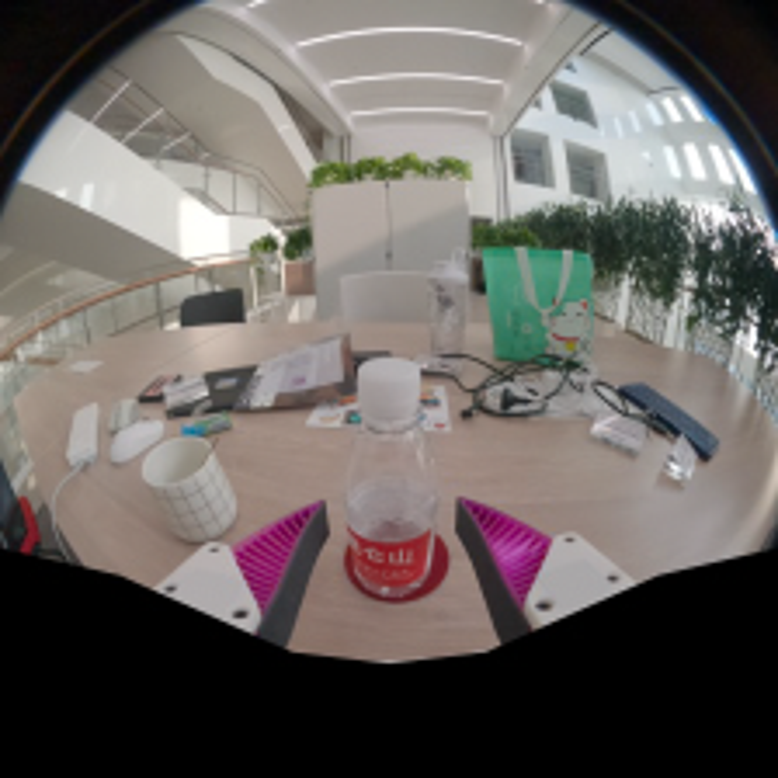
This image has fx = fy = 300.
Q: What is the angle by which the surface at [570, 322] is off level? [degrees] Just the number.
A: 86
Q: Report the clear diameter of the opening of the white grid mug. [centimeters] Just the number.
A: 7.7
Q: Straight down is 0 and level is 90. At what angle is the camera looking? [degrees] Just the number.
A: 64
